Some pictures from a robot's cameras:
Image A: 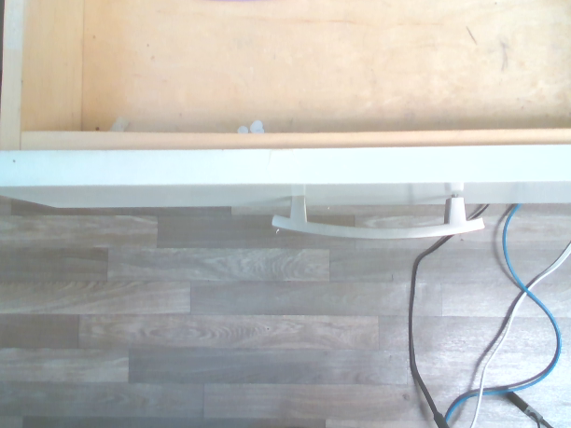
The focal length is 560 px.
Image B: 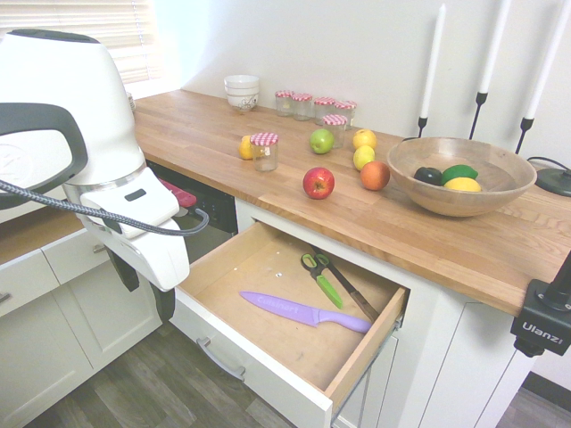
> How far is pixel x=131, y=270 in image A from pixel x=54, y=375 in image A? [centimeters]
24.7 cm
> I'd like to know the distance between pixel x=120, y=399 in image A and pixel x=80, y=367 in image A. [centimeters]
10.0 cm
